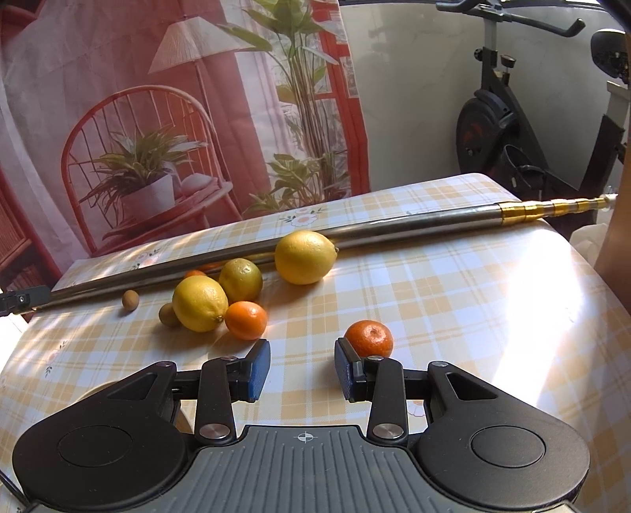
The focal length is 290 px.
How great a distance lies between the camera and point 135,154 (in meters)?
0.583

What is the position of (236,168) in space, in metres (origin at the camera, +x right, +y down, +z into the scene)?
(-0.184, -0.295, 0.759)

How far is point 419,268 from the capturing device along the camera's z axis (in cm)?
29.4

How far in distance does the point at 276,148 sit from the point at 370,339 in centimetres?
72.7

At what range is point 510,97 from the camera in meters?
0.646

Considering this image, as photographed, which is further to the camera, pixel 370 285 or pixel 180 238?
pixel 180 238

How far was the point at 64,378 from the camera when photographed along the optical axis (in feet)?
0.907

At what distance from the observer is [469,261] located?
282mm

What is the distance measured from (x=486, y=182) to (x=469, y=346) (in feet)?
1.134

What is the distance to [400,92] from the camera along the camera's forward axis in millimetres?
1086

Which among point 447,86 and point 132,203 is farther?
point 447,86

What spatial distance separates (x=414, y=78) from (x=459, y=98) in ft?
0.796

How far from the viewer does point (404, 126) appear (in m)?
1.182

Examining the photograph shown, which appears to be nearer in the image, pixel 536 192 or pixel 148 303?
pixel 148 303

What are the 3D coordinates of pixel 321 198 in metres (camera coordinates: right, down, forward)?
(0.060, -0.251, 0.938)

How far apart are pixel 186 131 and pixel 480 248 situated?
0.679 metres

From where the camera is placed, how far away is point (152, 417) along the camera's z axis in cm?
5.8
